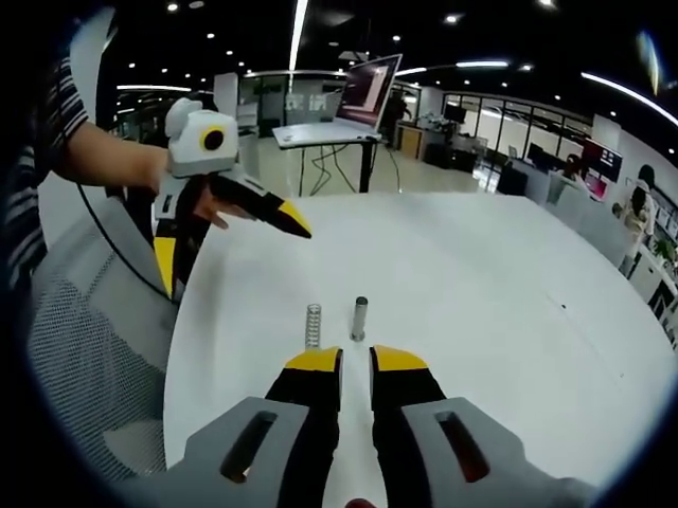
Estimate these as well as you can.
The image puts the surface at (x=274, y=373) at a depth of 0.19 meters.
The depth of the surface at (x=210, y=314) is 0.23 meters.
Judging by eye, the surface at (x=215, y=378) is 0.17 meters from the camera.
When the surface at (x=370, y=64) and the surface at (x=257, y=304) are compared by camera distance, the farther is the surface at (x=370, y=64).
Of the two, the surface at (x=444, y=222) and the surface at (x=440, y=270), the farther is the surface at (x=444, y=222).
